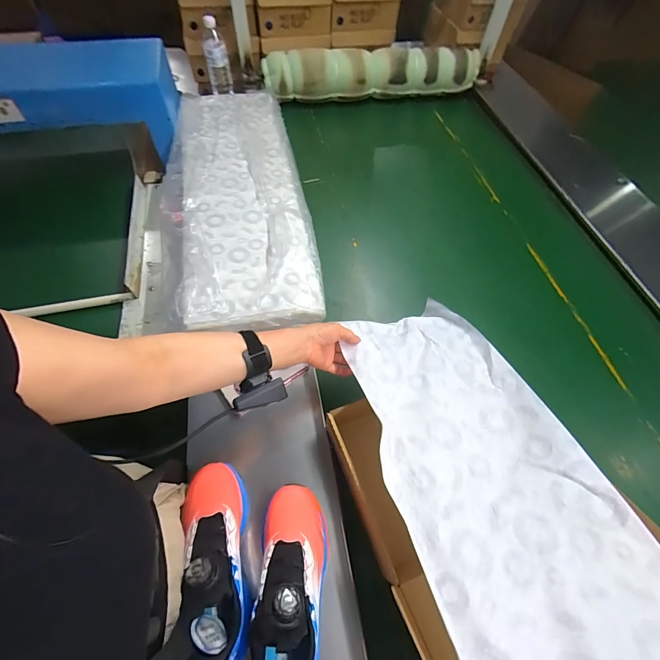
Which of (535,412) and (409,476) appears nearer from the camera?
(409,476)

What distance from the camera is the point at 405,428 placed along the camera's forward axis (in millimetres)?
490

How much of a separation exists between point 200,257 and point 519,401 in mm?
658

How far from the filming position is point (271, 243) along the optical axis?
2.489 ft

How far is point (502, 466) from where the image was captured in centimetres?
45.5

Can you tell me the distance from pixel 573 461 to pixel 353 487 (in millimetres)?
293

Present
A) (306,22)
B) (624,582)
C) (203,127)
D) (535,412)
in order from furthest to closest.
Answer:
1. (306,22)
2. (203,127)
3. (535,412)
4. (624,582)

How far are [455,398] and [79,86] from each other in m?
1.171

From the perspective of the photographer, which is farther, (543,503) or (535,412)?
(535,412)

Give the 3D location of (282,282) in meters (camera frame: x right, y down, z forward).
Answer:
(-0.100, -0.102, 0.711)

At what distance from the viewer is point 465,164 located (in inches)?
36.79

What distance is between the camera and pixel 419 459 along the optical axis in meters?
0.456

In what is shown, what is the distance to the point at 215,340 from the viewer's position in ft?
1.340

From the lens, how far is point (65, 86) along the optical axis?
860mm

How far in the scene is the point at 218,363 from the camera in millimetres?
405

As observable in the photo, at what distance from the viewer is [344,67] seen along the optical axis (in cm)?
118.1

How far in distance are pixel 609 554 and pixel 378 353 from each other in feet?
1.197

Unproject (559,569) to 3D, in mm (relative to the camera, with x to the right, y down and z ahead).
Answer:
(256, 267, 373)

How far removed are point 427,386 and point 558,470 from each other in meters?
0.198

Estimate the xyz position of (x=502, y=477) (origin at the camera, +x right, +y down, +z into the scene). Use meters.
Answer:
(0.231, 0.197, 0.446)

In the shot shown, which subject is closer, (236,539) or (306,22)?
(236,539)

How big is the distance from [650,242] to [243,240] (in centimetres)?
246.9

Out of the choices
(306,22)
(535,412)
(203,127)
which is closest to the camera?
(535,412)
